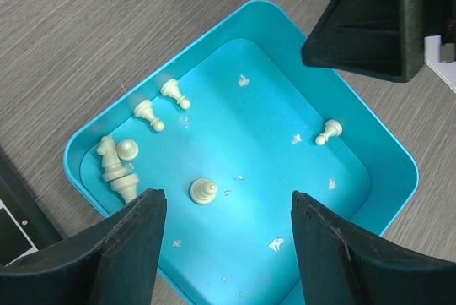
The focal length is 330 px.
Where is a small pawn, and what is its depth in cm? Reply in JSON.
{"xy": [334, 129], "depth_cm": 28.2}
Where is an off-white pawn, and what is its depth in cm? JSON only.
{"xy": [113, 168], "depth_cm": 22.7}
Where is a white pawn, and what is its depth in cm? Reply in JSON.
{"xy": [169, 89], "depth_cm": 25.1}
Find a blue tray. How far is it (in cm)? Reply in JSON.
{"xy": [255, 117], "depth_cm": 27.9}
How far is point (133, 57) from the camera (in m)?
0.263
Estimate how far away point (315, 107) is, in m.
0.291
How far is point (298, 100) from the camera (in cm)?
29.2
